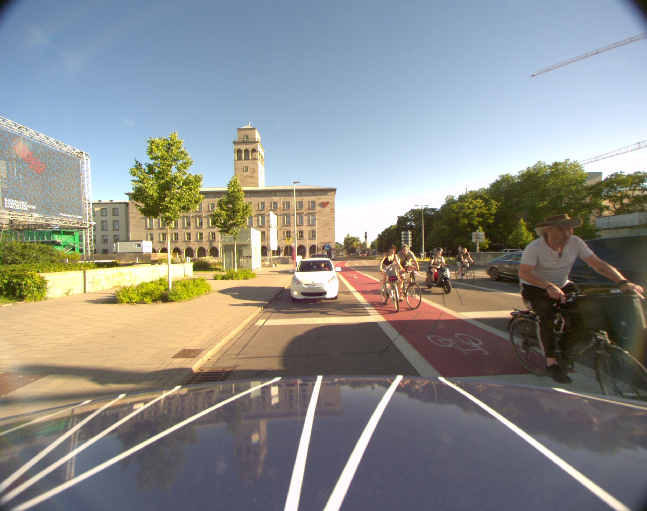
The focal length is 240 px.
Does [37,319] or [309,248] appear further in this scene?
[309,248]

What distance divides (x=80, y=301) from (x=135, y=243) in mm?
63322

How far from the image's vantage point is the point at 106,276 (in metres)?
10.3

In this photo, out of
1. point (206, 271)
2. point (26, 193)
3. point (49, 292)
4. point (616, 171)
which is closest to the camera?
point (49, 292)

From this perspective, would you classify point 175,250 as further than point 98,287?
Yes

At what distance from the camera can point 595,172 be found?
233 ft

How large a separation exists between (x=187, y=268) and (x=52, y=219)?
10.2 meters

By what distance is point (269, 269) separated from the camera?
24942 mm

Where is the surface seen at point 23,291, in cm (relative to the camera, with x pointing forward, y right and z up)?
(749, -977, -117)

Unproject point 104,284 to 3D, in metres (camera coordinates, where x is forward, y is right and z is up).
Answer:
(10.21, -9.67, -1.27)

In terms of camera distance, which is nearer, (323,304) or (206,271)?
(323,304)

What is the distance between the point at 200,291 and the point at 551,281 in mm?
9688

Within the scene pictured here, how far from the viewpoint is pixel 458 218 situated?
66.6 meters

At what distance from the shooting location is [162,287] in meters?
9.28

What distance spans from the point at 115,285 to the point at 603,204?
100 metres

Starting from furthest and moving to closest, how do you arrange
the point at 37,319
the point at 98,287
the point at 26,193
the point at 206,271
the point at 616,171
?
1. the point at 616,171
2. the point at 206,271
3. the point at 26,193
4. the point at 98,287
5. the point at 37,319

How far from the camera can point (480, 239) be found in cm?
4136

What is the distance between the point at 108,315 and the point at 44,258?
13207 millimetres

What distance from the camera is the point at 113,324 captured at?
5.69 m

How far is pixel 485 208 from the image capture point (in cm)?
6032

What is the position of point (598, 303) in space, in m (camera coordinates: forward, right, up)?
(2.22, 2.54, -0.45)

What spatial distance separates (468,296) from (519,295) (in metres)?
6.68

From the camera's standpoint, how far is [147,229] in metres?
66.6
